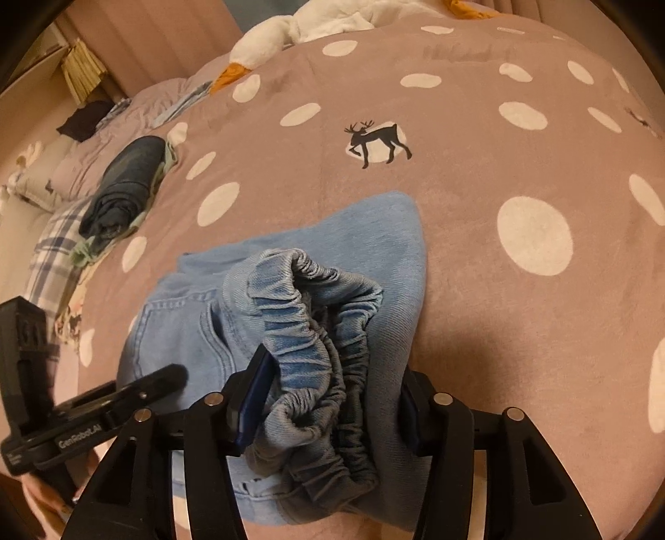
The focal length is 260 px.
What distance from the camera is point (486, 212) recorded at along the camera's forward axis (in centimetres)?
16.1

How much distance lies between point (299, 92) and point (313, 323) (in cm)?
44.4

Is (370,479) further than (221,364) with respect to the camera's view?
No

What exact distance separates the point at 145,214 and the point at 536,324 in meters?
0.57

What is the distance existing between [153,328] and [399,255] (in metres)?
0.19

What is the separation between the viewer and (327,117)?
0.30 metres

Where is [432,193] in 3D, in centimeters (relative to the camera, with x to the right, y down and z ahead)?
(8.1, -7.3, 18.6)

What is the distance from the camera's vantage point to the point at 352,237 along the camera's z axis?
15.7cm

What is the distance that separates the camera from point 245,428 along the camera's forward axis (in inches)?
2.67

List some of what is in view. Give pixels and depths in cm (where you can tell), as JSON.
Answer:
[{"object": "white goose plush", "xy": [290, 29]}, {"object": "bunched elastic waistband", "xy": [315, 332], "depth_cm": 9.6}, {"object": "dark folded garment", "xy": [124, 187], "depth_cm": 33.3}]

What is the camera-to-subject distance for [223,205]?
281 mm

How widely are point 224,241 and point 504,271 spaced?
0.25 m

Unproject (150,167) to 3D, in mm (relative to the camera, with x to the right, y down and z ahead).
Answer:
(-368, -238, 384)

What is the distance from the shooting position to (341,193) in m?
0.22

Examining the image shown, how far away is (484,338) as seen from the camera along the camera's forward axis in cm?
12.6

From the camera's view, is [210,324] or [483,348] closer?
[483,348]

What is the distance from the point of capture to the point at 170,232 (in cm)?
30.8

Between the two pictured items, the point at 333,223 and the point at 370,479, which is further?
the point at 333,223
